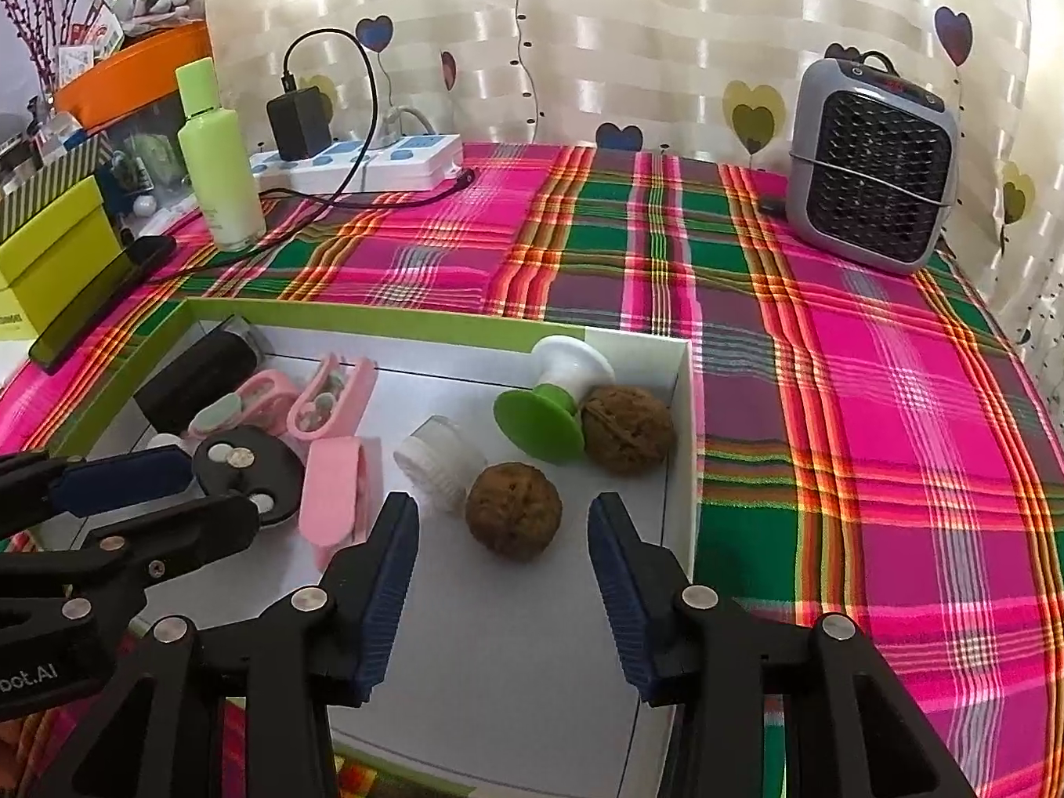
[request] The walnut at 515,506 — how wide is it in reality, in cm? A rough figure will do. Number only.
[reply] 3
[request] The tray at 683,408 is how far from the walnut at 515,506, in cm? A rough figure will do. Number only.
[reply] 6
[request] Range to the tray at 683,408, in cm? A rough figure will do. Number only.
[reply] 14
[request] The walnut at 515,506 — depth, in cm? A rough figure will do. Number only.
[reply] 13
